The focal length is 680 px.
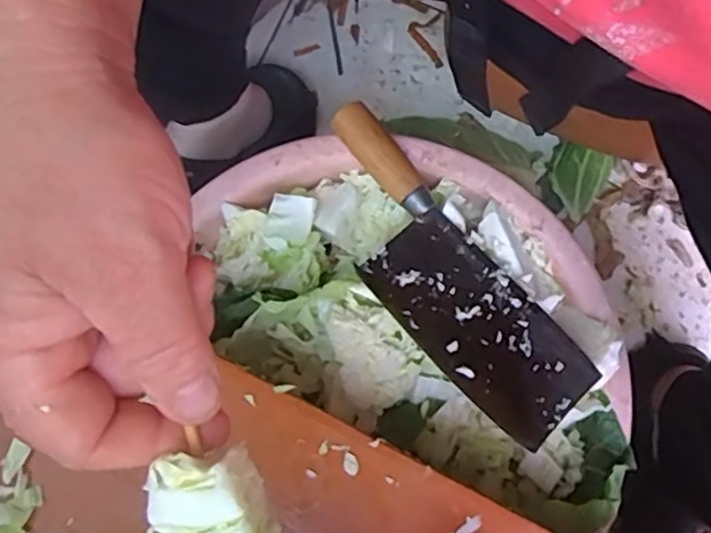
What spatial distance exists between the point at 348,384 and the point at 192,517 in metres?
0.266

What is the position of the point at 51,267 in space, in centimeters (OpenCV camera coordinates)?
(-7.3, 0.0, 16.7)

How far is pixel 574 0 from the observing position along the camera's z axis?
0.203 metres

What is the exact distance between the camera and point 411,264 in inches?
19.11

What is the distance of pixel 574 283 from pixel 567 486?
0.147 metres

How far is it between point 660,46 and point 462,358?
0.296 meters

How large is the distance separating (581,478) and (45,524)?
35.0cm

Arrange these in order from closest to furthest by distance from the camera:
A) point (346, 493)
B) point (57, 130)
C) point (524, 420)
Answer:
1. point (57, 130)
2. point (346, 493)
3. point (524, 420)

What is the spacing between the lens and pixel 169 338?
7.35 inches

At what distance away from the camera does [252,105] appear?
64.0 cm

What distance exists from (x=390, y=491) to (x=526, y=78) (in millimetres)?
240

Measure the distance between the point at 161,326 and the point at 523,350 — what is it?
33.4 centimetres

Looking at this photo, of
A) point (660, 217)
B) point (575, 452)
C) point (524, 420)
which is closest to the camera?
point (524, 420)

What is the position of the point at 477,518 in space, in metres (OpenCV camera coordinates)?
(0.070, 0.142, 0.387)

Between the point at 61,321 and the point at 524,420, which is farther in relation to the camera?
the point at 524,420

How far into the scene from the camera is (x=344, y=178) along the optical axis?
550mm

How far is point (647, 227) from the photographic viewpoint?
677mm

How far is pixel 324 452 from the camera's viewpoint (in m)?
0.394

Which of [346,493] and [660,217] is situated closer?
[346,493]

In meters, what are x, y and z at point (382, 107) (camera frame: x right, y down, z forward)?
(0.031, -0.170, 0.714)

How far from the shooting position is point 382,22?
725mm

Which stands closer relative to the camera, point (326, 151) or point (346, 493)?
point (346, 493)

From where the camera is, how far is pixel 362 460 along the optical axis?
393mm
